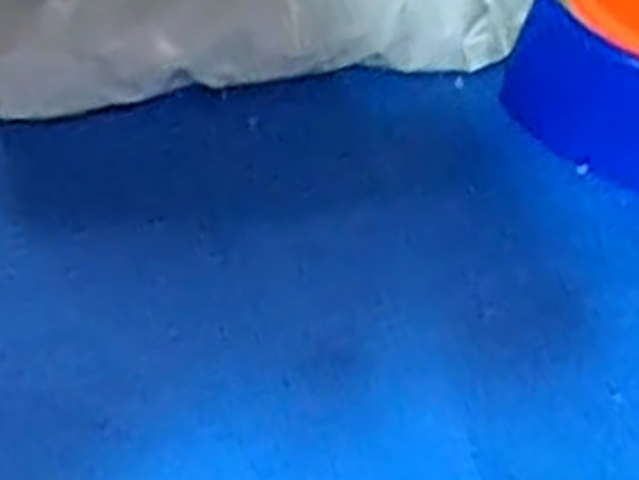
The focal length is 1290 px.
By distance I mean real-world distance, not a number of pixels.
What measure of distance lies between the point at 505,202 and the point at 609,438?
0.346 feet

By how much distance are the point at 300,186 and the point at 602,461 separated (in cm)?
15.1

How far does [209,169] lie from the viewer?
1.650 ft

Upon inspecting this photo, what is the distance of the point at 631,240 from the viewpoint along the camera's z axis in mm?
520

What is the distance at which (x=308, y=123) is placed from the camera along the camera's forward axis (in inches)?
20.43

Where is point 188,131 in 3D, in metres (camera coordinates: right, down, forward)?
(-0.052, -0.043, 0.513)

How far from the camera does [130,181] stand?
1.637 feet

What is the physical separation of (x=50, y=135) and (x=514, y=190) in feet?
0.610

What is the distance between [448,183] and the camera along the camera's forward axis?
51.4 cm

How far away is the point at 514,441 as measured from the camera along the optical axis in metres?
0.451

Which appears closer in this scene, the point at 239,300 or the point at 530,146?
the point at 239,300

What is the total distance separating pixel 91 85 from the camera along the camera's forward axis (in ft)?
1.651

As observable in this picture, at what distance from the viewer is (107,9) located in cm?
49.5

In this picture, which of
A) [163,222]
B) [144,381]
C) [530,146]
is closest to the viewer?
[144,381]

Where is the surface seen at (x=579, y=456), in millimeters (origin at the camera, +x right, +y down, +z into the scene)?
(89, 74, 452)

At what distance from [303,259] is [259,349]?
45mm

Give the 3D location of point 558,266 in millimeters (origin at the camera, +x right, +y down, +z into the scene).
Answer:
(91, 10, 501)

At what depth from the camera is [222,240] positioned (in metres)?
0.485

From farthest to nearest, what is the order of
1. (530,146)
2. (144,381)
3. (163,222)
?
(530,146) → (163,222) → (144,381)

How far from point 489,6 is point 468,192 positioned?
3.78 inches

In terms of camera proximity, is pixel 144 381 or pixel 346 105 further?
pixel 346 105

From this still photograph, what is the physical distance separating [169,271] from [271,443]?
0.078m
